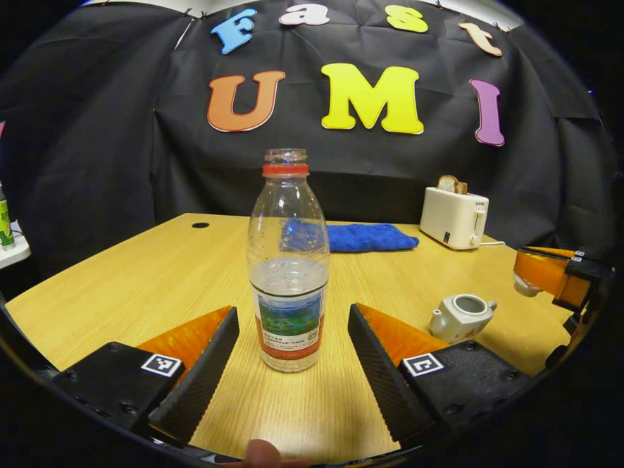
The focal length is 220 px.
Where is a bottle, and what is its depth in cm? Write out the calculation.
Position in the image: (289, 232)
Opposite edges: (247, 260), (329, 260)
Size in pixels = 329 - 247 = 82 px
True size ≈ 5.3 cm
Depth = focal length · true size / size in pixels = 220 · 5.3 / 82 = 14.2 cm
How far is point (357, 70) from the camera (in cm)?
58.4
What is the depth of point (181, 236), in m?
0.519
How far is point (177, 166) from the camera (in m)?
0.720
